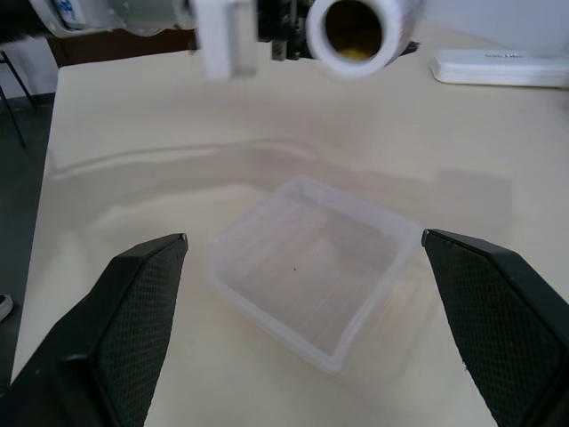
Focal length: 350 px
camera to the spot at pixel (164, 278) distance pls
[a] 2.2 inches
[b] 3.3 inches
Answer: [b] 3.3 inches
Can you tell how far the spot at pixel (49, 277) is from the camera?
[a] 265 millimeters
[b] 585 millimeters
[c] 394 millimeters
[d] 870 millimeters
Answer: [a] 265 millimeters
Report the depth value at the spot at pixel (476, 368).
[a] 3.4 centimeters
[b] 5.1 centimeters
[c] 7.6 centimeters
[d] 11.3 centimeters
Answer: [c] 7.6 centimeters
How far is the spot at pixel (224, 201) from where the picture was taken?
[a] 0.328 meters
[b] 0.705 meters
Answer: [a] 0.328 meters
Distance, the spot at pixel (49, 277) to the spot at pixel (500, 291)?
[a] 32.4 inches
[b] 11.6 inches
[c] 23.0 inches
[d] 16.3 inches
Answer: [b] 11.6 inches
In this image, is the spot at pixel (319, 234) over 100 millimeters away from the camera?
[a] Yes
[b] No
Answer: [a] Yes
